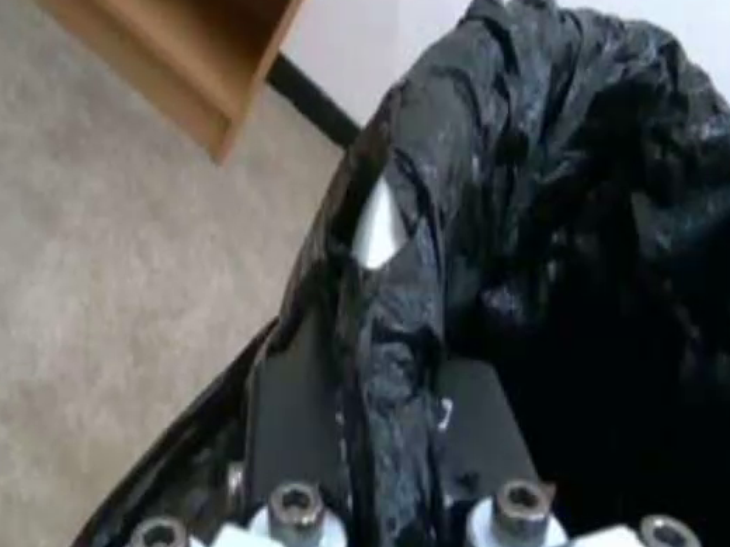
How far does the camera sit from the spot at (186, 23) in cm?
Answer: approximately 100.7 cm
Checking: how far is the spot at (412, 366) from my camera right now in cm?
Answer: approximately 10.9 cm
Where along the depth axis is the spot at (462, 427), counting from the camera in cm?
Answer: approximately 10.9 cm
